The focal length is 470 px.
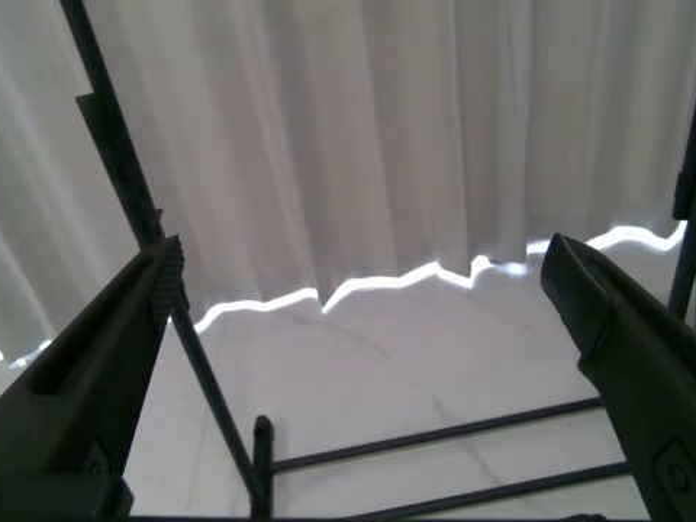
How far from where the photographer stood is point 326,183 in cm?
129.2

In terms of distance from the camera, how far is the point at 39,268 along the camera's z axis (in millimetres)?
1285

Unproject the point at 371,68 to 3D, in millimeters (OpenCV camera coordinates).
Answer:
(59, -472, 1153)

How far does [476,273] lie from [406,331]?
0.32 metres

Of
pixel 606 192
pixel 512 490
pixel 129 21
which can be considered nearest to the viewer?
pixel 512 490

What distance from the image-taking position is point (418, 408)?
1025 mm

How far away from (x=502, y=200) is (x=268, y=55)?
2.409 ft

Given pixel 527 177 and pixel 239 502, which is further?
pixel 527 177

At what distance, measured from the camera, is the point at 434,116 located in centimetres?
121.7

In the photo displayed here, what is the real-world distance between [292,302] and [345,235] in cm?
26.4

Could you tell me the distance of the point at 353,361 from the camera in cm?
118.1

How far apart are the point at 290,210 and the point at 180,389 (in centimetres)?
55.1

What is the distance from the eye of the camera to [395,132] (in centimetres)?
123.7

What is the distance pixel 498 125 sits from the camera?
1.24m

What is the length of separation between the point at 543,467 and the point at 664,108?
39.42 inches

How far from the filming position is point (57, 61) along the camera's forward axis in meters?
1.04

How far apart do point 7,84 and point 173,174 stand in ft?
1.37

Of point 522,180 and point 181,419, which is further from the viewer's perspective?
point 522,180

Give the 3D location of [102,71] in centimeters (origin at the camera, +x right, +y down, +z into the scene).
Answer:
(-27.2, -21.1, 50.6)

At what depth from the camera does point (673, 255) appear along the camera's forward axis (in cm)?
135.6

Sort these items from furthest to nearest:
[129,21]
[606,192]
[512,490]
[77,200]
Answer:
1. [606,192]
2. [77,200]
3. [129,21]
4. [512,490]

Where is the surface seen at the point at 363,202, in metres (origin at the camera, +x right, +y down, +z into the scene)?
(0.044, -0.165, 1.328)
